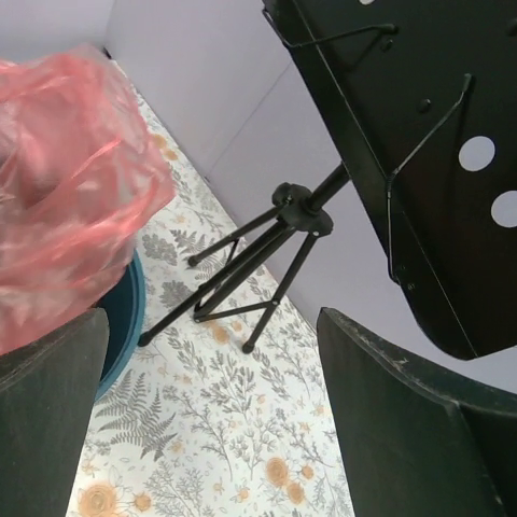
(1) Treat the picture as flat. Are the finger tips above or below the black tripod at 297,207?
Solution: Below.
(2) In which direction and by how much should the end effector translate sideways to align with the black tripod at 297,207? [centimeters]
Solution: Right: 8.8 centimeters.
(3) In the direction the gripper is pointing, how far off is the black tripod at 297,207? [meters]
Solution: 0.256 meters.
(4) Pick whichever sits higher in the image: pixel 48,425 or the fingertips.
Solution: The fingertips.
